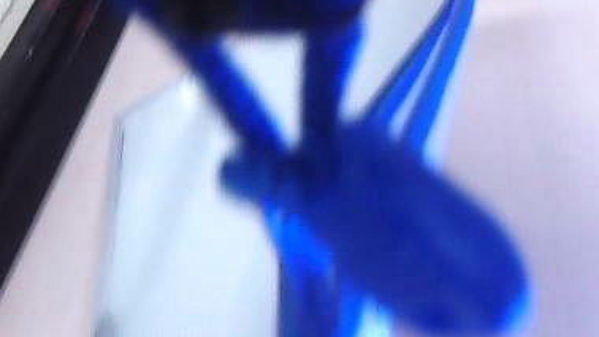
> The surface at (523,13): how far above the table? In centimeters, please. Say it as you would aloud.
zero centimetres
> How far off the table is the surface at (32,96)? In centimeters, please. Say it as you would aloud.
three centimetres
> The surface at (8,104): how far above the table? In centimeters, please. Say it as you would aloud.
four centimetres
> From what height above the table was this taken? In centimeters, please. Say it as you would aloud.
twenty-eight centimetres
